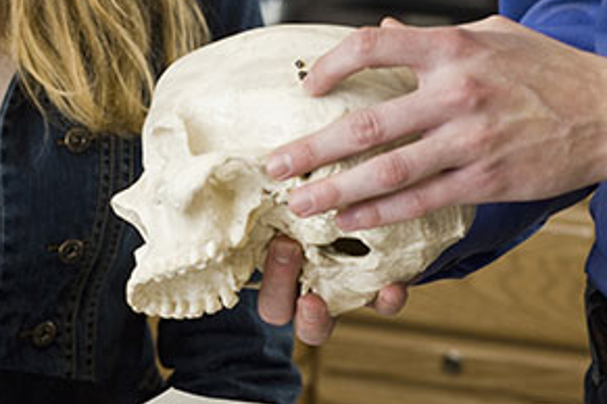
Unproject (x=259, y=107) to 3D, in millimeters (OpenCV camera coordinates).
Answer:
(-30, -66, 1269)

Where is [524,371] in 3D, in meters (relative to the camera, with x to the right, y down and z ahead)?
(0.34, 0.26, 2.89)

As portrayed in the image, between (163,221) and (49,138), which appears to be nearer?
(163,221)

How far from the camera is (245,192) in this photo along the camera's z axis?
49.9 inches

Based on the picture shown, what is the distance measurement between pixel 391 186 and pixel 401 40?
9 centimetres

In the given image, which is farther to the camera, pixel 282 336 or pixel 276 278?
pixel 282 336

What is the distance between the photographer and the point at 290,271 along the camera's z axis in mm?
1325

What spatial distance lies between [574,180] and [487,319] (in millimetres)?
1710

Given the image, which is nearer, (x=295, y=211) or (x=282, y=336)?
(x=295, y=211)

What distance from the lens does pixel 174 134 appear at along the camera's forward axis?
1.29 metres

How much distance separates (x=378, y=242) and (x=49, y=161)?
1.48ft

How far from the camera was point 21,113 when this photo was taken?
1.63 metres

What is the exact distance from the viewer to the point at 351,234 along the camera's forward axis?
4.10ft

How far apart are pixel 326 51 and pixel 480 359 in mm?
1683

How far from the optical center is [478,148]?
1.14 meters

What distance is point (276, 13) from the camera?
9.43 ft

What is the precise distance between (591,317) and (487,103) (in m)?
0.40

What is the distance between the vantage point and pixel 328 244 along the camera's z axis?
1.31m

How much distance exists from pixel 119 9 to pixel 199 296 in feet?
1.45

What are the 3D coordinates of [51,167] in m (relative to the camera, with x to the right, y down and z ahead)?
(-0.22, -0.03, 1.63)

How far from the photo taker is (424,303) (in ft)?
9.53
